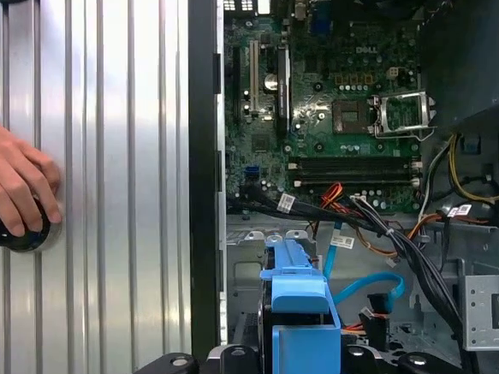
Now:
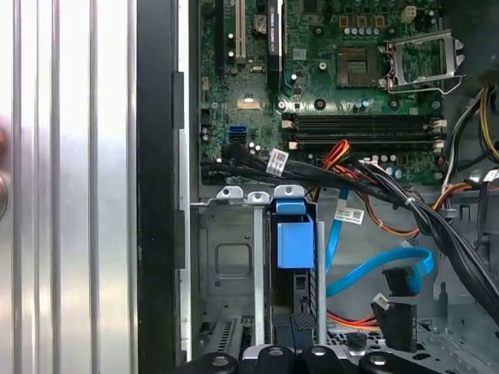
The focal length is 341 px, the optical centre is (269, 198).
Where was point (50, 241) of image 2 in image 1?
[97, 259]
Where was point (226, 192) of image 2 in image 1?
[251, 235]
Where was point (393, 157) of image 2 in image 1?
[379, 192]
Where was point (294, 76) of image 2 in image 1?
[298, 125]
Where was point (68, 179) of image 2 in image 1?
[111, 208]
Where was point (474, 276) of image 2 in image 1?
[436, 294]
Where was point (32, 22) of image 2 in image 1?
[81, 78]
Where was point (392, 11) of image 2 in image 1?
[379, 69]
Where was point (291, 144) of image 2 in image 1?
[296, 182]
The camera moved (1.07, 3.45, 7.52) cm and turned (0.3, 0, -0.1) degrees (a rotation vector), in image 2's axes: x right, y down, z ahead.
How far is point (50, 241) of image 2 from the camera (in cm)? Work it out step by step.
Same point in image 1: (97, 259)
Lens distortion: small
With the camera's turn undone = (97, 259) rotated by (-0.3, 0, 0.1) degrees = (97, 261)
Parallax in x = 97 − 50 = 47 px
Pixels from centre = 97 − 269 = -172 px
Depth = (focal length × move right − pixels from centre × move ahead) ÷ parallax = (341 × 1.07 − (-172) × 7.52) ÷ 47 = (364.87 − (-1293.44)) ÷ 47 = 1658.31 ÷ 47 = 35.3 cm
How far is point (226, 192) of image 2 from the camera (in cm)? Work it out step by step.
Same point in image 1: (251, 235)
Lens distortion: small
With the camera's turn undone = (251, 235) rotated by (-0.3, 0, 0.1) degrees = (251, 237)
Parallax in y = 237 − 192 = 45 px
Pixels from centre = 237 − 198 = 39 px
Depth = (focal length × move down − pixels from centre × move ahead) ÷ parallax = (341 × 3.45 − 39 × 7.52) ÷ 45 = (1176.45 − 293.28) ÷ 45 = 883.17 ÷ 45 = 19.6 cm
